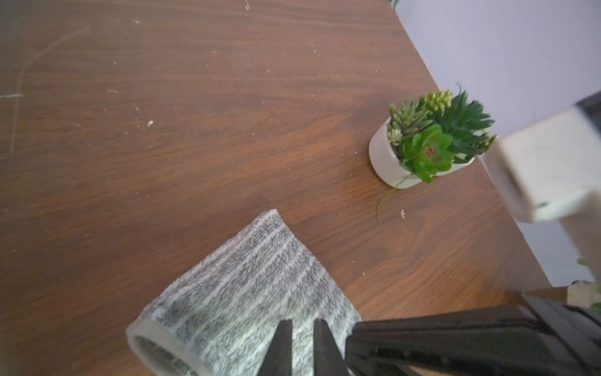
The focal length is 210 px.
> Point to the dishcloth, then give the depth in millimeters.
248,293, 147 mm
